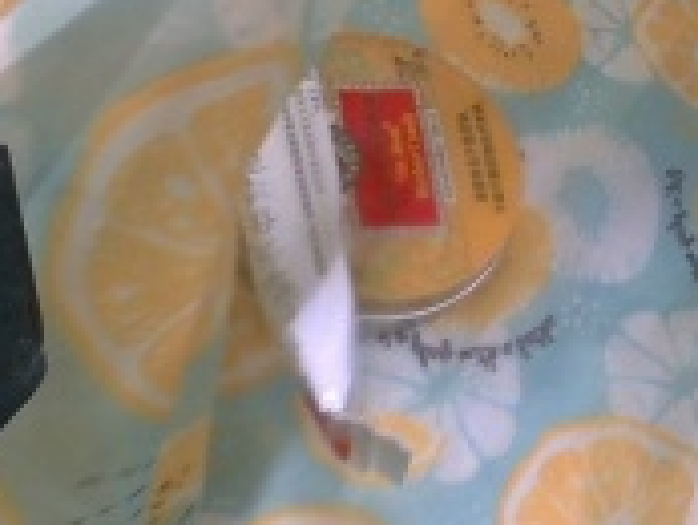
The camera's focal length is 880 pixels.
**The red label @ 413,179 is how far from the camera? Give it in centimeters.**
19.6cm

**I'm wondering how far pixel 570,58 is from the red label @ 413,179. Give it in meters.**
0.083m

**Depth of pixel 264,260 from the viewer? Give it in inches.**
6.3in

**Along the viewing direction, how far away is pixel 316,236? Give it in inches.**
6.4in

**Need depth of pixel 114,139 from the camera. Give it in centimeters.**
9.1cm

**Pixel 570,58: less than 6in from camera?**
No

